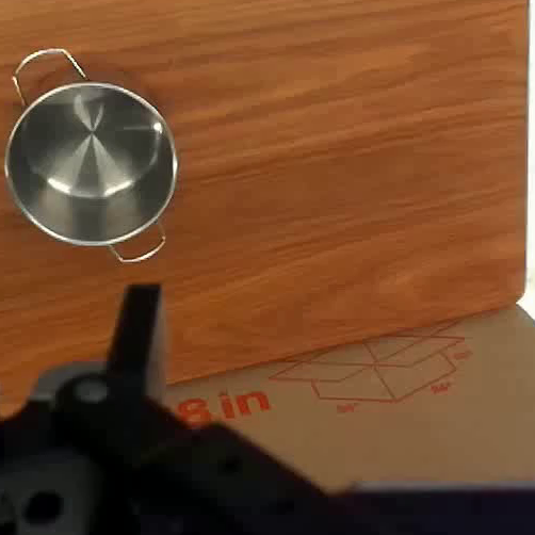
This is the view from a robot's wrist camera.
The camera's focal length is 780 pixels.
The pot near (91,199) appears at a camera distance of 489 millimetres.
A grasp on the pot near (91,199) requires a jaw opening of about 100 millimetres.
